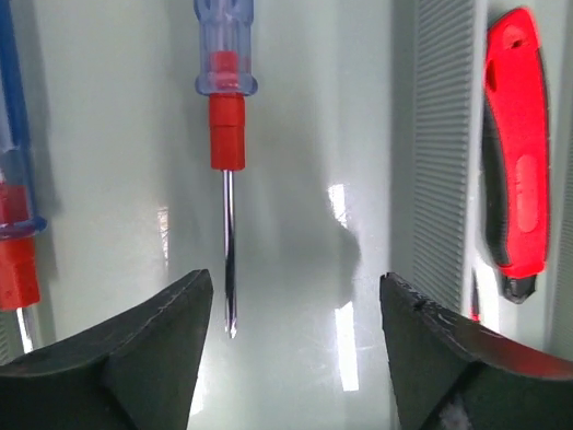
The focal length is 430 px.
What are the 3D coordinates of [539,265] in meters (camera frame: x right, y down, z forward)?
(0.144, 0.029, 0.236)

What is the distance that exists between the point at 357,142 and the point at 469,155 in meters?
0.046

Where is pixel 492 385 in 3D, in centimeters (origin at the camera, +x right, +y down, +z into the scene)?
(3.1, 2.6, 6.2)

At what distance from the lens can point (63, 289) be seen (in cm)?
16.0

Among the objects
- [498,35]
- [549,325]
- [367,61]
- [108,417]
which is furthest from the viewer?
[549,325]

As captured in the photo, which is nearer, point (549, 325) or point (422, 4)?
point (422, 4)

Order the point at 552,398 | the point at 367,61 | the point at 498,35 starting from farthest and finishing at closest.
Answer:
1. the point at 498,35
2. the point at 367,61
3. the point at 552,398

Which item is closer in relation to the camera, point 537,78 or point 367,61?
point 367,61

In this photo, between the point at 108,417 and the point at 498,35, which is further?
the point at 498,35

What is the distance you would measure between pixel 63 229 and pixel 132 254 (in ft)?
0.084

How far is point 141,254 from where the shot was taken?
0.526ft

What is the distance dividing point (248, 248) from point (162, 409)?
0.075m

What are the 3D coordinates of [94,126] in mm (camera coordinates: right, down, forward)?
(-67, -31, 150)

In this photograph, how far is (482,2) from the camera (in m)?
0.119

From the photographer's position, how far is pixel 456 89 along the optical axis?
0.130 metres

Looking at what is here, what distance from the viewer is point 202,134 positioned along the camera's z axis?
155mm

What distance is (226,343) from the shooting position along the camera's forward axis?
0.170 meters

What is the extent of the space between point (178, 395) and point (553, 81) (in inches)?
9.59

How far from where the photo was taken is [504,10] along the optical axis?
219mm

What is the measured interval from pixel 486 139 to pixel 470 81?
0.370ft

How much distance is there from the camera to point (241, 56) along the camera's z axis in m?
0.140

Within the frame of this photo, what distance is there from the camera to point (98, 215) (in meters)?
0.156

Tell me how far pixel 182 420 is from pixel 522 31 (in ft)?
0.736
